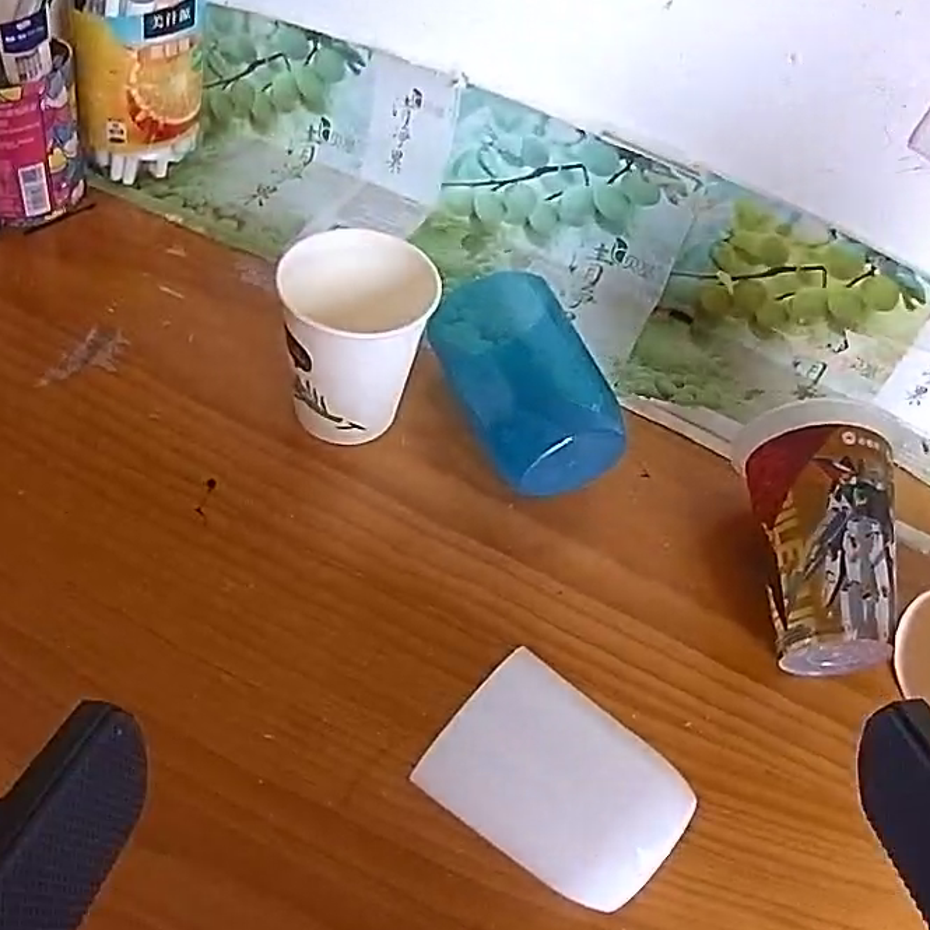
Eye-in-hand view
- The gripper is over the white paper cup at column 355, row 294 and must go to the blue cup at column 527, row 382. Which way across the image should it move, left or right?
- Right.
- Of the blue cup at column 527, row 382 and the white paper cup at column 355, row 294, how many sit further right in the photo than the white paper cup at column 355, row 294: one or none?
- One.
